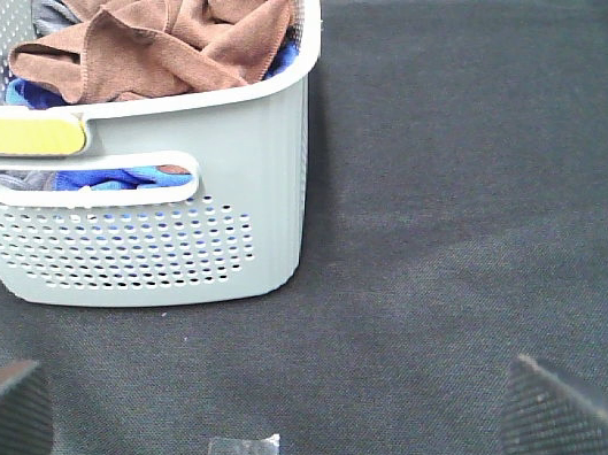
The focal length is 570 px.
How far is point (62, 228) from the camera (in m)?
0.353
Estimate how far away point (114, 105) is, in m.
0.283
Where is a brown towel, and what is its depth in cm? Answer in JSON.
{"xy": [160, 47], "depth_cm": 43.4}
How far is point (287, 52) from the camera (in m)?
0.530
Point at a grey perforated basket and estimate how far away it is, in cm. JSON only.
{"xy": [144, 241], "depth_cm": 36.1}
